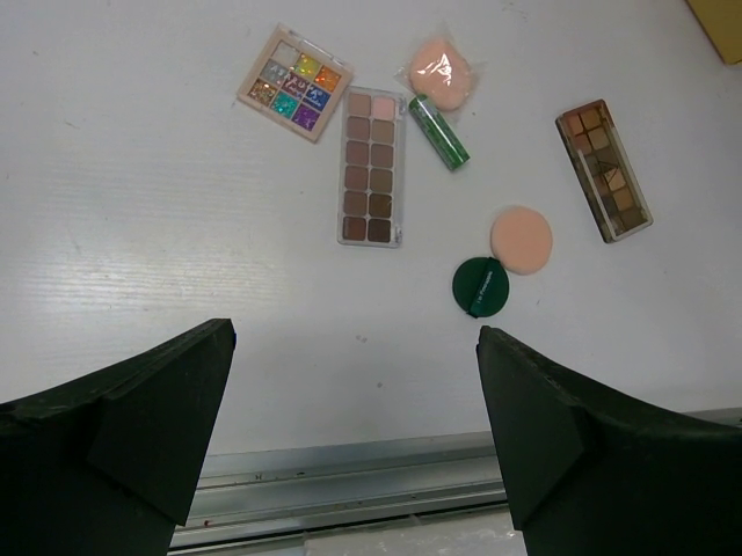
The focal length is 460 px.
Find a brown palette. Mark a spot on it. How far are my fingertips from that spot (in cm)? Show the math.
Where the fingertips would meet: pixel (352, 333), depth ≈ 14.9 cm
Brown palette: pixel (369, 214), depth ≈ 37.1 cm
Forward = object depth - fingertip depth = 37.1 - 14.9 = 22.2 cm
Right of the fingertips ≈ 0.5 cm
Down from the fingertips ≈ -7.2 cm
Distance = sqrt(forward^2 + right^2 + down^2) = sqrt(22.2^2 + 0.5^2 + (-7.2)^2) = 23.3 cm
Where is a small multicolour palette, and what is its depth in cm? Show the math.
Location: (297, 81)
Edge pixels: (257, 60), (335, 107)
Apparent size = sqrt((335 - 257)^2 + (107 - 60)^2) = 91 px
Physical size ≈ 7.0 cm
Depth = focal length * physical size / apparent size = 460 * 7.0 / 91 = 35.4 cm
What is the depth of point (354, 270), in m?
0.37
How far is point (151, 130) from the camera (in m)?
0.34
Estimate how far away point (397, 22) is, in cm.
39.2
